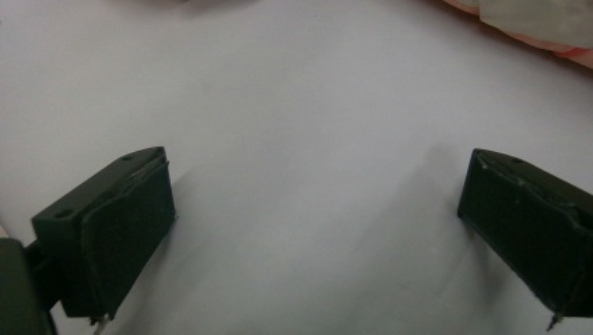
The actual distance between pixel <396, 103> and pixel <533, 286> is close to 3 in.
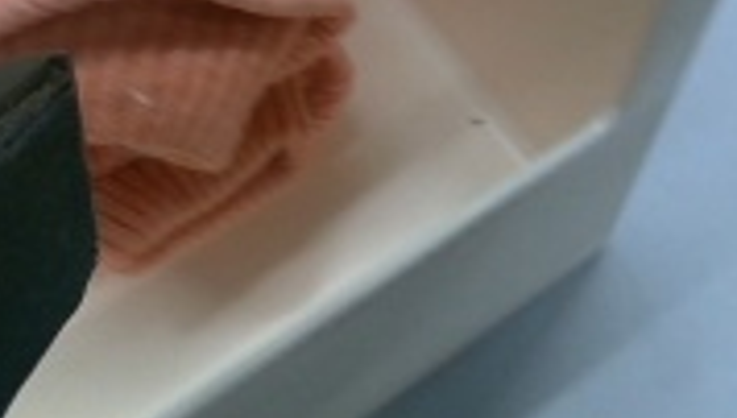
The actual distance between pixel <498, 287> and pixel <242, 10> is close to 3 in.
